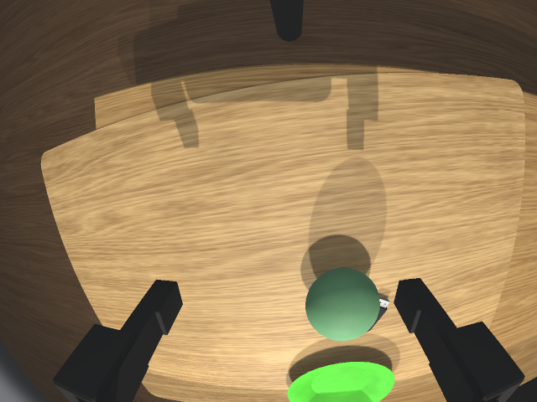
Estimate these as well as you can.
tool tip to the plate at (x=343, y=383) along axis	10.6 cm
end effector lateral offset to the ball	right: 4.2 cm
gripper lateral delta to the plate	right: 7.7 cm
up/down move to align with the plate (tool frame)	down: 25.1 cm
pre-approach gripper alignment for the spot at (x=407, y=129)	right: 10.3 cm, then up: 7.9 cm
